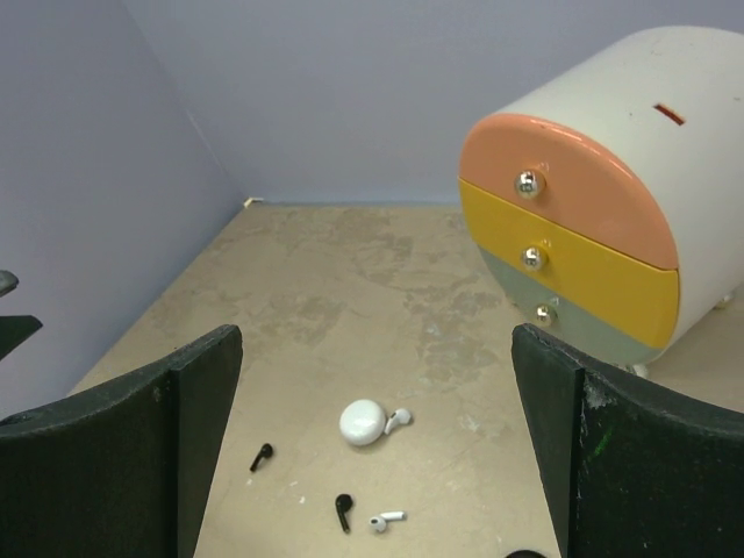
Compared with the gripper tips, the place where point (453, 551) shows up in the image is lower.
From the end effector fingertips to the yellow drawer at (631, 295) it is 252 mm.
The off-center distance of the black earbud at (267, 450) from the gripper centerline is 121 mm to the left.
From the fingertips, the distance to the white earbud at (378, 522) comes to 315 mm.
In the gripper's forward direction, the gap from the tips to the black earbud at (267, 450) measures 89 mm.
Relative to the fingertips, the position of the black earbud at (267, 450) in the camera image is lower.
